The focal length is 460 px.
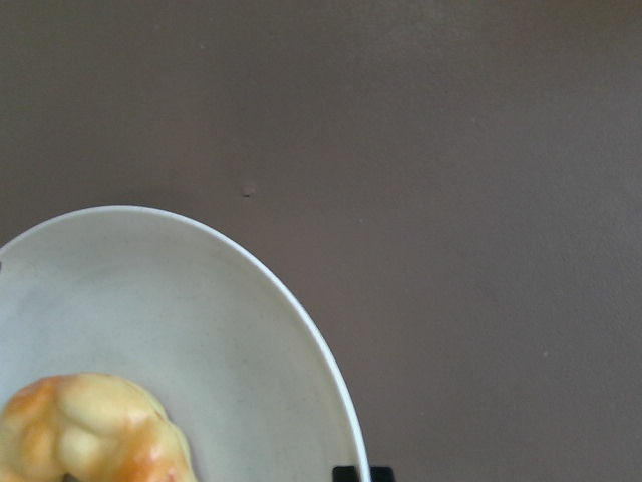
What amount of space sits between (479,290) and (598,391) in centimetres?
4.9

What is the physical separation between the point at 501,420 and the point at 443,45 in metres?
0.133

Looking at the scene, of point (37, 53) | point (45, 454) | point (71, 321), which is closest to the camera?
point (45, 454)

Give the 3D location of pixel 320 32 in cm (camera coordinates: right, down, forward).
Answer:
(-0.1, -8.0, 17.9)

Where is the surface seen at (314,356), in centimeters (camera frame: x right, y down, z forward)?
(-0.3, 4.1, 16.3)

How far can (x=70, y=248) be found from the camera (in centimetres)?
17.1

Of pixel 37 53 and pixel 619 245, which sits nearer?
pixel 619 245

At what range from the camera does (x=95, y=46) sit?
199mm

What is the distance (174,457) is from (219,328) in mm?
44

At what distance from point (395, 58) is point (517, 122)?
0.163 ft

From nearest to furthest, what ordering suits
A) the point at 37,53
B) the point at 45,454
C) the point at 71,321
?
the point at 45,454
the point at 71,321
the point at 37,53

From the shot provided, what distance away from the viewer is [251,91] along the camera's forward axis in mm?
183

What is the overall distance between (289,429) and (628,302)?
0.396 ft

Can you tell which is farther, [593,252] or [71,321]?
[71,321]

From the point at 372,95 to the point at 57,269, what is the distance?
0.442ft

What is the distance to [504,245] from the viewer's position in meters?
0.160

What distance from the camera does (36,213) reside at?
19.9 cm

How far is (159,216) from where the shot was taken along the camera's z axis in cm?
16.7

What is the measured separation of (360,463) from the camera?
15.1 cm

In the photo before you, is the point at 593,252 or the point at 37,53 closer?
the point at 593,252

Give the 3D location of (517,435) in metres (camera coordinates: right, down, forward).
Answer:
(0.065, 0.065, 0.155)

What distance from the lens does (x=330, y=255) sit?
0.563 ft

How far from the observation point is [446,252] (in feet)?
0.537
